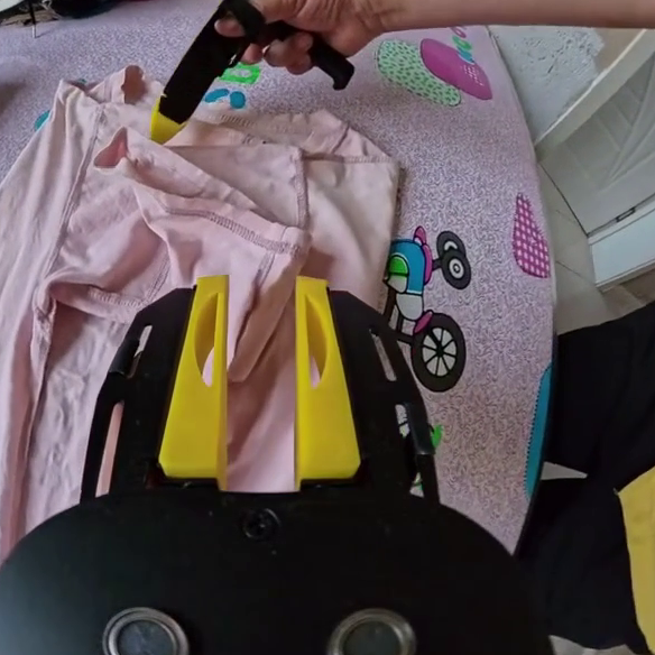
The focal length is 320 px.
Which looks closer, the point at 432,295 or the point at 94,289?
the point at 94,289

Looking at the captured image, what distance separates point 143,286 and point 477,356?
0.250 m

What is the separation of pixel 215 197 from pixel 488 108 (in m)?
0.383

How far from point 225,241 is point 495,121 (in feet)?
1.244

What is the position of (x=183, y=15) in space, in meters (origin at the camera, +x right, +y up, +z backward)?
(-0.169, 0.402, -0.246)

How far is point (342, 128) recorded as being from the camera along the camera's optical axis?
0.828ft

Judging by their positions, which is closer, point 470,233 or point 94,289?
point 94,289

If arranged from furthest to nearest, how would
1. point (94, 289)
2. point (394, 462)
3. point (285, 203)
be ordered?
point (285, 203) → point (94, 289) → point (394, 462)

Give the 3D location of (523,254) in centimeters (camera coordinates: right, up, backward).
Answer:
(19.7, 6.5, -28.1)

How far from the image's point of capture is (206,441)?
67mm

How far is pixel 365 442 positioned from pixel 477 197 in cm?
28.9

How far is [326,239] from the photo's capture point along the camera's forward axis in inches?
8.76

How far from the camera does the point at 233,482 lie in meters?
0.178

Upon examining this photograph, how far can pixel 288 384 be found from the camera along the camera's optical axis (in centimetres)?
19.8

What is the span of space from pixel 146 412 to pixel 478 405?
23.5 cm

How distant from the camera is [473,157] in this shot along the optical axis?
0.959ft

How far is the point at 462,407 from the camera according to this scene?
22.9cm

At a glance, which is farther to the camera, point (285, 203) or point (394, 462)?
point (285, 203)

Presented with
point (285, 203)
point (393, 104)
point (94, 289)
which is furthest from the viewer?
point (393, 104)

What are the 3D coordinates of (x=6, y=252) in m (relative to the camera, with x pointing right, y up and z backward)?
(-0.241, 0.048, -0.151)

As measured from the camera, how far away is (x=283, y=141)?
9.19 inches

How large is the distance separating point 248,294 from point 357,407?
11.9cm

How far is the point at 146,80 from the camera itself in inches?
8.04
